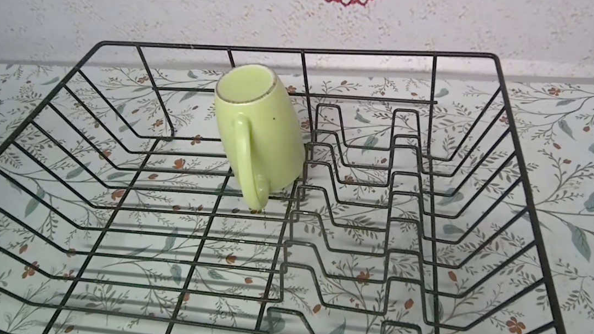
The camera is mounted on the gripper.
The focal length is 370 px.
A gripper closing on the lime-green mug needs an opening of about 7.6 cm.
